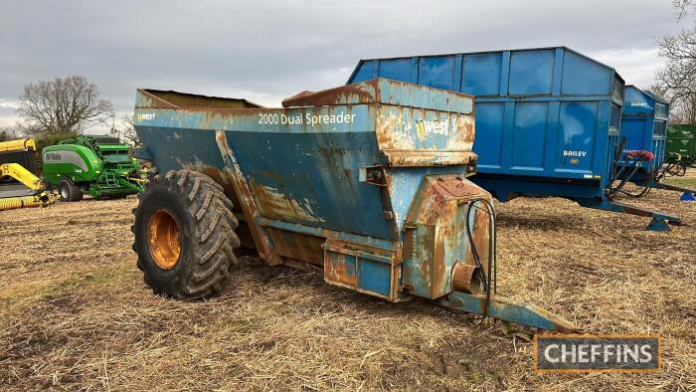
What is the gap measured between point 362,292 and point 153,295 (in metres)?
1.99

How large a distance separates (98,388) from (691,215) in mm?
10966

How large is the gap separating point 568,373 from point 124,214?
9147 millimetres

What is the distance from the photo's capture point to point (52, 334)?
3660mm

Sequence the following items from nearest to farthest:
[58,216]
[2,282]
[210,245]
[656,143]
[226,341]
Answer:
[226,341] < [210,245] < [2,282] < [58,216] < [656,143]

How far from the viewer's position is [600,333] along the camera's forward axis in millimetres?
3750

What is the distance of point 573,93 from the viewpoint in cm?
770

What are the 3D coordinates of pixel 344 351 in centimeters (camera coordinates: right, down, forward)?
(-2, 106, 335)

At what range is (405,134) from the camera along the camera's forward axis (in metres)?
3.69

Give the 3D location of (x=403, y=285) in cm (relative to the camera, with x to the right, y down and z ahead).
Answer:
(43, 69, 379)

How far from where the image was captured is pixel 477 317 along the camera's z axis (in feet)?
13.1

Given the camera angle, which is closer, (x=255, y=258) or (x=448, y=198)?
(x=448, y=198)

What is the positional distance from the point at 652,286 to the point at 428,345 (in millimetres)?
2953

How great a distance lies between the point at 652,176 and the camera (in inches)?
444

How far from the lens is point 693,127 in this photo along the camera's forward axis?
2578cm

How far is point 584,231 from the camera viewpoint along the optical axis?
8258mm

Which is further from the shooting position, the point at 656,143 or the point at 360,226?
the point at 656,143

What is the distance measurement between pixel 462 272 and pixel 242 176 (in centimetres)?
211

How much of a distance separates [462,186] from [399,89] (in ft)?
3.49

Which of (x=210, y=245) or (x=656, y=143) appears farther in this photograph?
(x=656, y=143)

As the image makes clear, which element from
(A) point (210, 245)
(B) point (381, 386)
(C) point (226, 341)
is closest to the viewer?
(B) point (381, 386)

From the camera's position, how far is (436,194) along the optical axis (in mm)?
3803

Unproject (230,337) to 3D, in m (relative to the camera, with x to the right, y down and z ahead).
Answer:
(-0.85, 1.03, 3.57)
